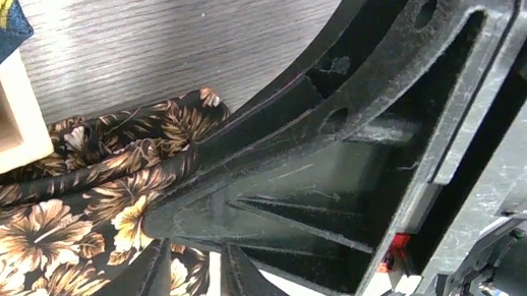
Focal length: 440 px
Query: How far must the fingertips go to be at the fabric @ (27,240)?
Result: 0.053 m
